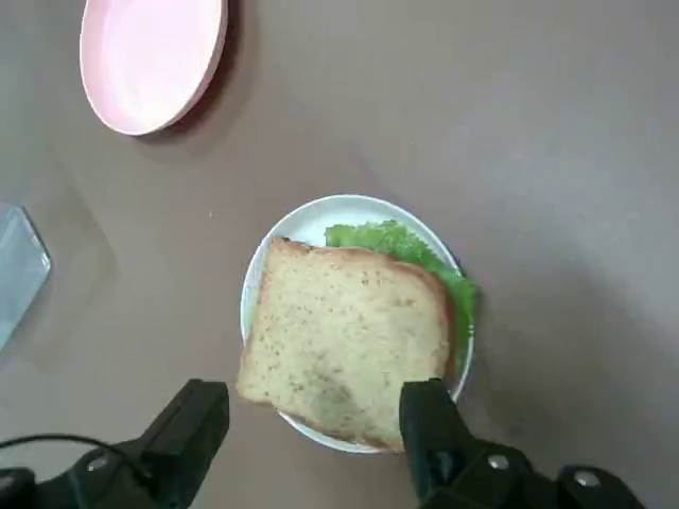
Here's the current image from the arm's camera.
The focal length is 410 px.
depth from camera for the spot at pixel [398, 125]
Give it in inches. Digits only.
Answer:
12
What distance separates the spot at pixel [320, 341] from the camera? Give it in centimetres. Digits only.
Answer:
25
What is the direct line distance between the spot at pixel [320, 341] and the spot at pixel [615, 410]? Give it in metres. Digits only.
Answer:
0.18
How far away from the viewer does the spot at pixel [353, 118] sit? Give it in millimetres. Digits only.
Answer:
313
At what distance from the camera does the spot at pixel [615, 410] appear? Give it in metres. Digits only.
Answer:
0.24
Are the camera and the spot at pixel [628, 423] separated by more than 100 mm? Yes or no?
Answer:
yes
